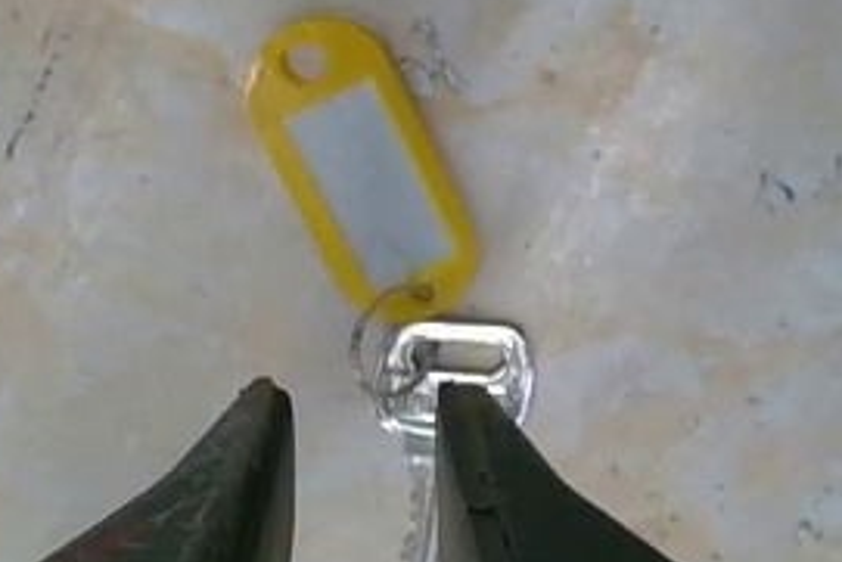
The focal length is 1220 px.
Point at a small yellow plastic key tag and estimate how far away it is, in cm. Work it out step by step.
Pixel: (334, 116)
Opposite edges: (287, 26), (437, 311)
Size in pixels = √((437 − 287)² + (311 − 26)²) = 322 px
Physical size ≈ 4.9 cm
Depth = focal length × physical size / size in pixels = 1220 × 4.9 / 322 = 18.6 cm
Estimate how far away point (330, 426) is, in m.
0.195
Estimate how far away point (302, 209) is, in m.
0.183
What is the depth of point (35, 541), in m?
0.202
